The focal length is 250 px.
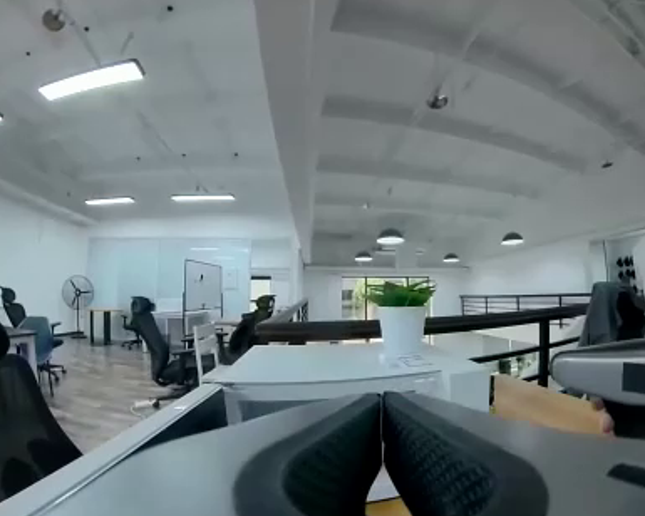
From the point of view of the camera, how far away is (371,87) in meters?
3.09

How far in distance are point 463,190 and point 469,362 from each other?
5.84 metres

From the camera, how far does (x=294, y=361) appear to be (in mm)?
493

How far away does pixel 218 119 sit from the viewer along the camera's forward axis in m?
3.89

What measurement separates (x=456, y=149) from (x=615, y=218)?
4.51m

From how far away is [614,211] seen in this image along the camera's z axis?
11.436 feet

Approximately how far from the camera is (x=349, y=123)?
3.83 metres

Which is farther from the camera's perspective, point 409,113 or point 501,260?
point 501,260

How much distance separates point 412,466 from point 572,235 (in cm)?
743.6

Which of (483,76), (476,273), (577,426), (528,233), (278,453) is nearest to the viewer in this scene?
(278,453)

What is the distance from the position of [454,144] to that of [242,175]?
4.37m

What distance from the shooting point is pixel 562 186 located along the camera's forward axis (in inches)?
170.37

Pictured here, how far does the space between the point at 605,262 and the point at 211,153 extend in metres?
9.38

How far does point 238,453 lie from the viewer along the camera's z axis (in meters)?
0.06

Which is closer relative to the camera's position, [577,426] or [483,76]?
[577,426]

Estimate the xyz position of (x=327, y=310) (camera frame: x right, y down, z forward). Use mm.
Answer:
(111, 1412, 6745)

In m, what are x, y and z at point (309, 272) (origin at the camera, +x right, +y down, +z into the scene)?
(-0.384, 0.398, 7.208)

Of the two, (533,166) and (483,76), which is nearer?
(483,76)

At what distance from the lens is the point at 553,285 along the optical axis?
4595 mm

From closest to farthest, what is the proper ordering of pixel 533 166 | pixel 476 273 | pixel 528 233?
pixel 533 166, pixel 528 233, pixel 476 273

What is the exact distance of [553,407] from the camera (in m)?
0.53

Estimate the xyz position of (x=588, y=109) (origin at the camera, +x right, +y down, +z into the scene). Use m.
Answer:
(3.798, -2.366, 2.180)

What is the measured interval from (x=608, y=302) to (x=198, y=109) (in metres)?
5.19
